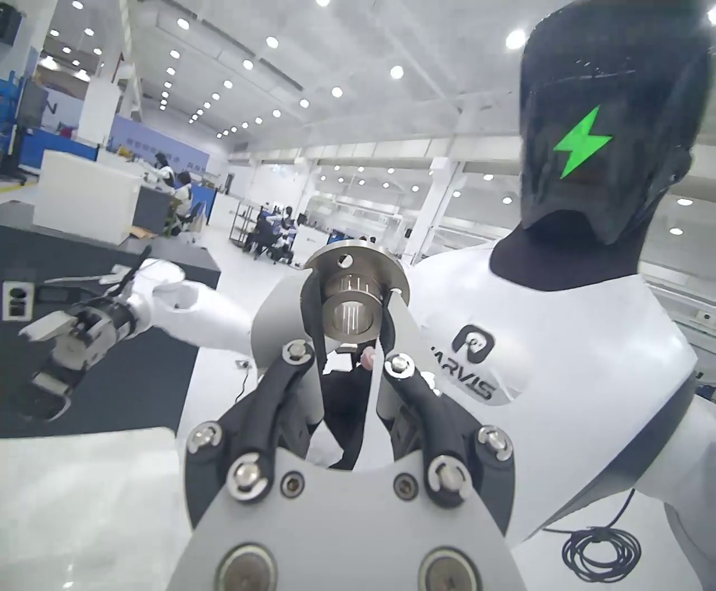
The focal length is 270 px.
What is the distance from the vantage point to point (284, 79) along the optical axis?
5.991 metres

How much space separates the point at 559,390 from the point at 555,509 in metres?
0.106

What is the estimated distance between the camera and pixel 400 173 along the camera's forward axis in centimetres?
671.5

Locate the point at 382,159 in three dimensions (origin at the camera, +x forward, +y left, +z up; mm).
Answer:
(6648, -847, 3510)

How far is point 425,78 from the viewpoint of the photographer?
439.2 cm

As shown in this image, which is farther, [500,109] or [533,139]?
[500,109]

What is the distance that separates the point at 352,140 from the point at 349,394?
7144mm

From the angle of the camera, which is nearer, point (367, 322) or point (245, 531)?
point (245, 531)

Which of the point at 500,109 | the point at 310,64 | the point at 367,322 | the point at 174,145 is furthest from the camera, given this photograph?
the point at 174,145

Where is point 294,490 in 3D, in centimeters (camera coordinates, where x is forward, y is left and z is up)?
(6.0, 1.3, -4.4)

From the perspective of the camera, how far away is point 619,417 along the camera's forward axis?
0.587ft

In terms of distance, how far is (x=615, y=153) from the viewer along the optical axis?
0.214m

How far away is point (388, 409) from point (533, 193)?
12.21 inches

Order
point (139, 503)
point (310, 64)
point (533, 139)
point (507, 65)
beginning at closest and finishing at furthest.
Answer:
point (533, 139), point (139, 503), point (507, 65), point (310, 64)

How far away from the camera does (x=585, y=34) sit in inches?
7.39

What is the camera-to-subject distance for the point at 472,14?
3.087 m

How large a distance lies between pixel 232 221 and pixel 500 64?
18.569 ft

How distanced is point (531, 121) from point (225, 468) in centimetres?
36.4

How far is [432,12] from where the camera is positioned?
325.3 centimetres

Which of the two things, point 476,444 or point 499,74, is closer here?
point 476,444

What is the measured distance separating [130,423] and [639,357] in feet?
5.270

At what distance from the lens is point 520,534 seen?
0.738 feet

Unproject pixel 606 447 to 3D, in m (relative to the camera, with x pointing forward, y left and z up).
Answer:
(0.180, -0.189, -0.109)
